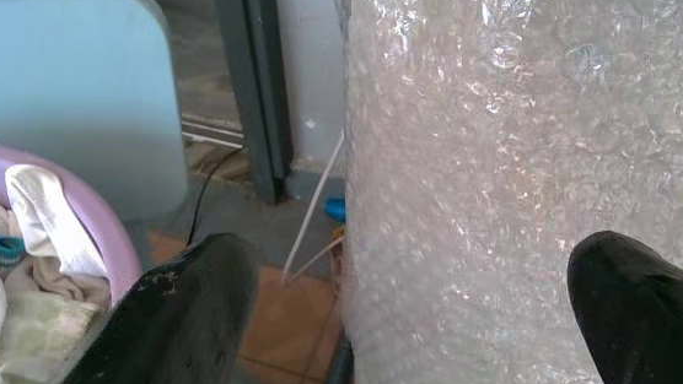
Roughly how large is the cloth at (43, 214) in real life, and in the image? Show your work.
Real span ≈ 6.6 cm
Edge pixels: (16, 165), (75, 274)
Span in pixels = √((75 - 16)² + (274 - 165)²) = 124 px
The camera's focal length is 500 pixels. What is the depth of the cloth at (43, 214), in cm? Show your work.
Depth = focal length · real span / span in pixels = 500 · 6.6 / 124 = 26.6 cm
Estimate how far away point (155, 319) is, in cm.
6.6
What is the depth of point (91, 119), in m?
0.339
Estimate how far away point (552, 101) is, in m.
0.145
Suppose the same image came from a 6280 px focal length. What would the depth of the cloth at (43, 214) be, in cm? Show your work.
Depth = focal length · real span / span in pixels = 6280 · 6.6 / 124 = 334.3 cm
